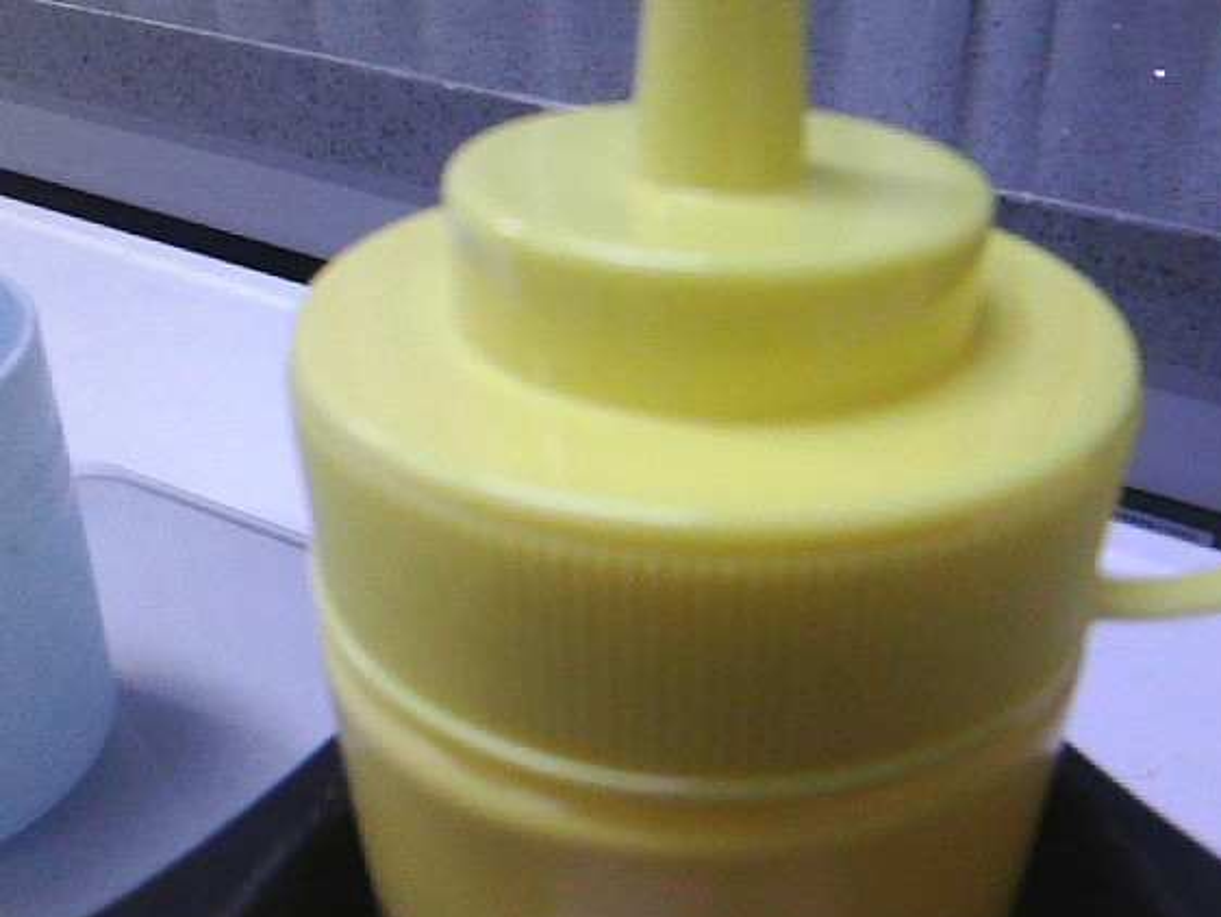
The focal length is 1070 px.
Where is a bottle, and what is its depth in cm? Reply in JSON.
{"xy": [718, 450], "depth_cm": 6.2}
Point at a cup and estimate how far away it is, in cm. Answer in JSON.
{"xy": [55, 668], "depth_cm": 17.8}
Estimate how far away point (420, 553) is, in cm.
6.4
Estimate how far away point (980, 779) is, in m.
0.075
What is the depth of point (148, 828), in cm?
19.1
